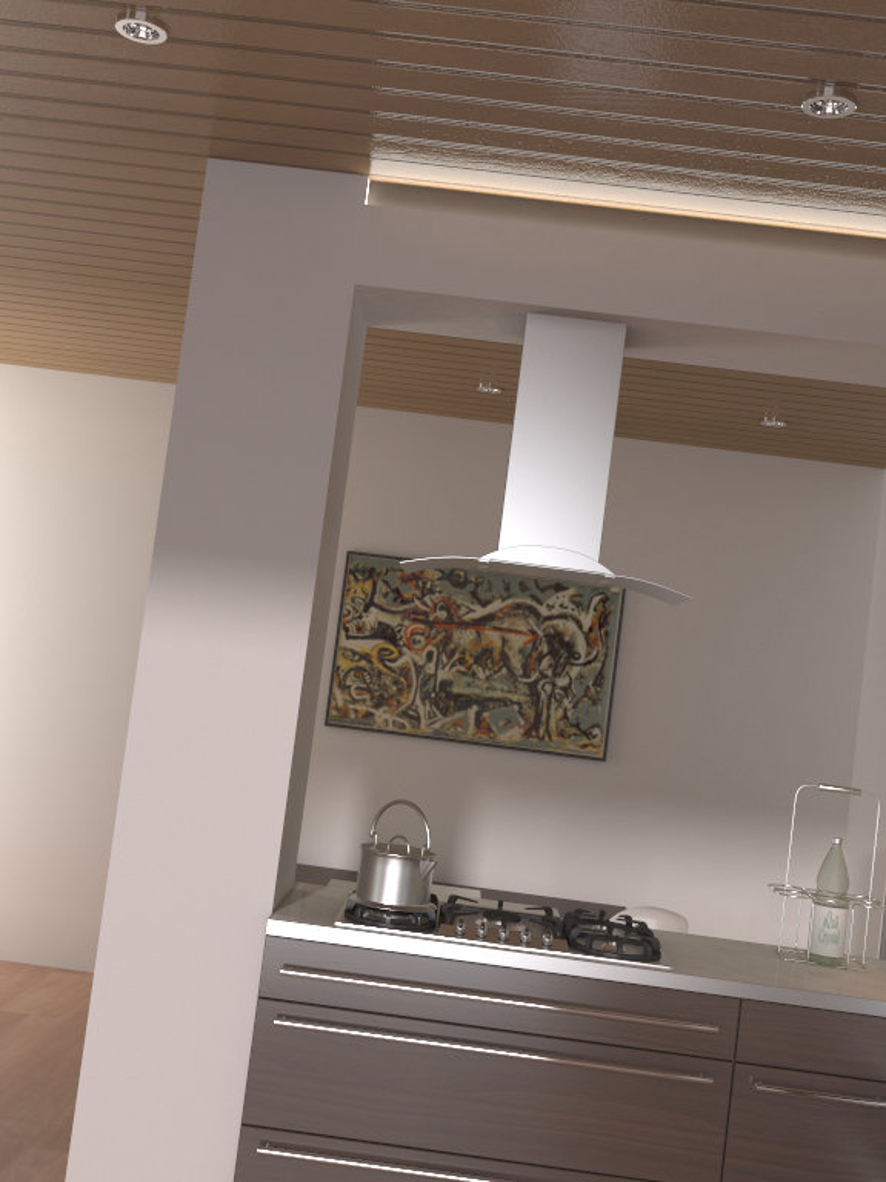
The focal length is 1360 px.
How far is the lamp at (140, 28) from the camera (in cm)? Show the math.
Edge pixels: (125, 13), (159, 44)
Actual size ≈ 8.9 cm
Size in pixels = √((159 − 125)² + (44 − 13)²) = 46 px
Depth = focal length × actual size / size in pixels = 1360 × 8.9 / 46 = 263.1 cm
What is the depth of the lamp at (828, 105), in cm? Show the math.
Edge pixels: (800, 104), (856, 104)
Actual size ≈ 10.7 cm
Size in pixels = 856 − 800 = 56 px
Depth = focal length × actual size / size in pixels = 1360 × 10.7 / 56 = 259.9 cm
